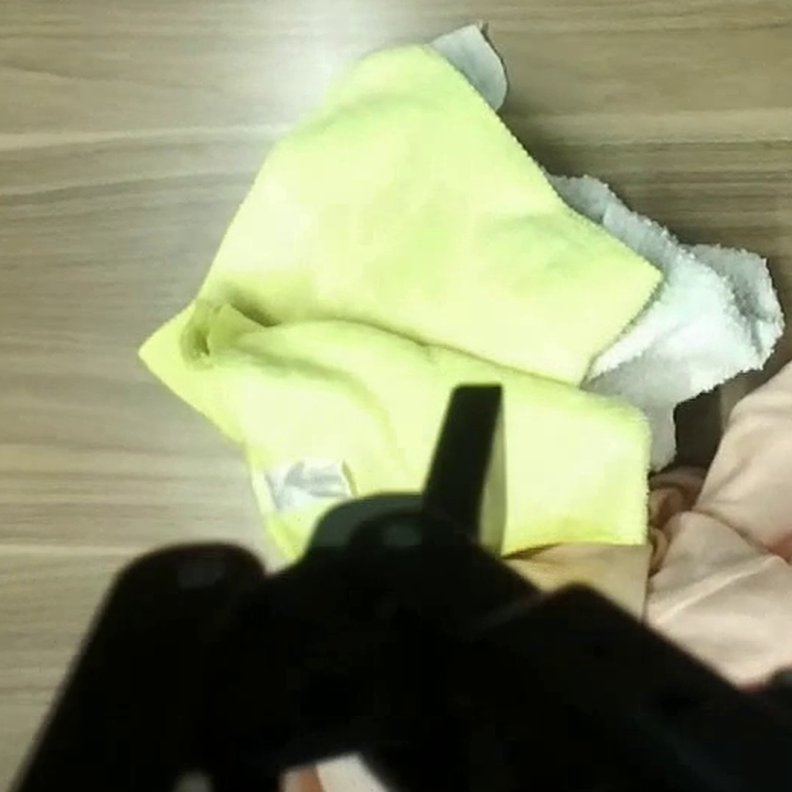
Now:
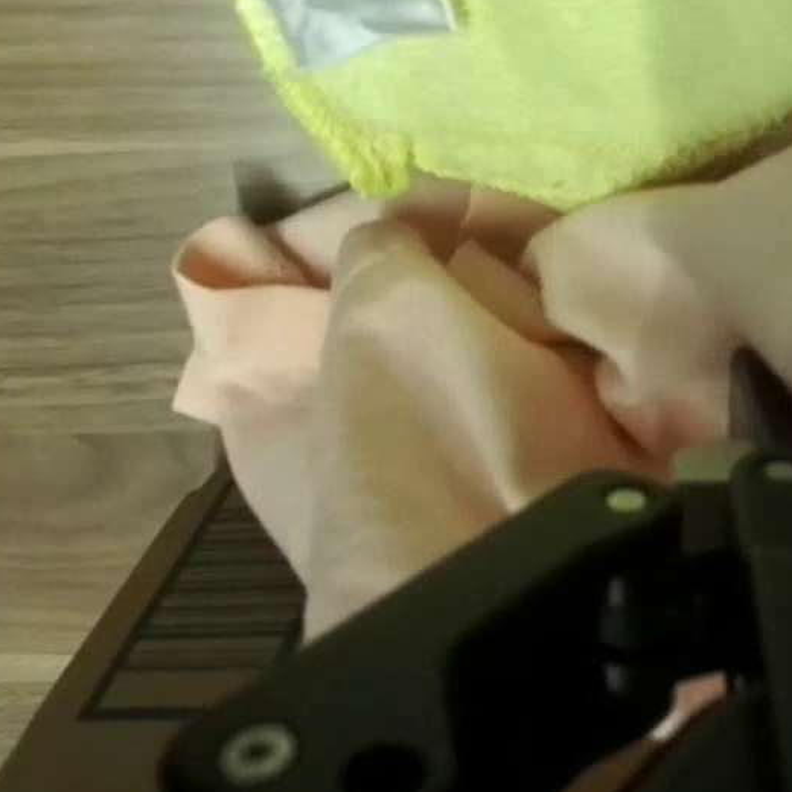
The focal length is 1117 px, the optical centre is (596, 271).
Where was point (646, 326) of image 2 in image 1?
hidden
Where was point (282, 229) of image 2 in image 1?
hidden
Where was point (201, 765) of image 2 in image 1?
on the gripper
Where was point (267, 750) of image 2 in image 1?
on the gripper
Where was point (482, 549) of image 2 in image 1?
on the gripper
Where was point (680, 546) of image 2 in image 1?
on the gripper
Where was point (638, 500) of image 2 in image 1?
on the gripper
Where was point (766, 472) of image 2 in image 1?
on the gripper
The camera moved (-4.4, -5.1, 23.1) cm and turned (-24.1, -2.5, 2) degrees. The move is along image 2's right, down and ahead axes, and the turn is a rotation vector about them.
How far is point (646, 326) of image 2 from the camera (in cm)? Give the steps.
In image 1: hidden, so can't triangulate
Depth ≈ 17.0 cm
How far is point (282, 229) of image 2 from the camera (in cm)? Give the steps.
In image 1: hidden, so can't triangulate
Depth ≈ 25.4 cm
